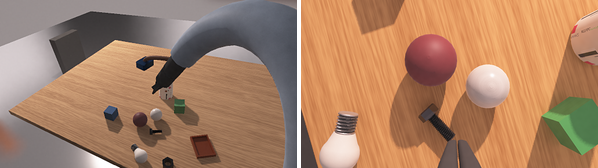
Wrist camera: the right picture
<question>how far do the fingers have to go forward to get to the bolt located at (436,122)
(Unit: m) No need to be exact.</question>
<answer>roughly 0.15m</answer>
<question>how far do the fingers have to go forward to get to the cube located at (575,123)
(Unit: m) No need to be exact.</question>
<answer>roughly 0.12m</answer>
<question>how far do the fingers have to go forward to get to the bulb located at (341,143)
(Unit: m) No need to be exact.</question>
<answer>roughly 0.12m</answer>
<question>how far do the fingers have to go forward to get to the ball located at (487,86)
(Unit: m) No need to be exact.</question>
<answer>roughly 0.14m</answer>
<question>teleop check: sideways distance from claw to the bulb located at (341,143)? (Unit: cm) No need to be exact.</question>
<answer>left: 13cm</answer>
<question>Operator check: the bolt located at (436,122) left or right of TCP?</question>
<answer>left</answer>
